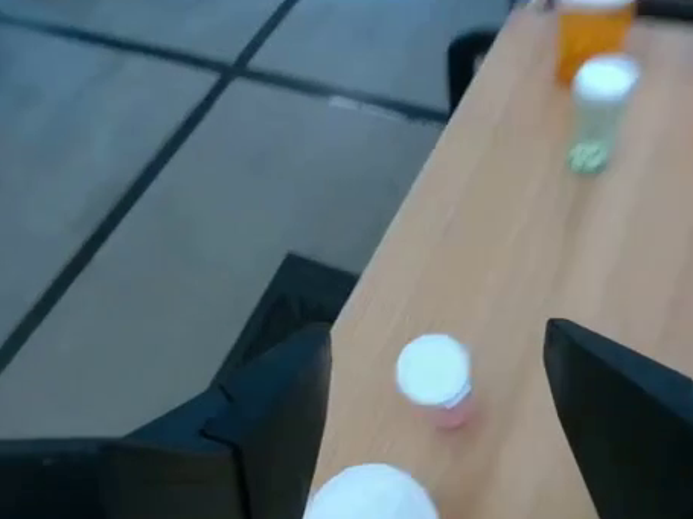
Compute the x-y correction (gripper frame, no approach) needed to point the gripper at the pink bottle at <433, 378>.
The alignment correction needed for the pink bottle at <433, 378> in the tool frame is 5 mm right and 47 mm down.
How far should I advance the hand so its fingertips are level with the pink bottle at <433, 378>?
The pink bottle at <433, 378> lies ahead of the gripper tips, along the gripper axis, by 57 mm.
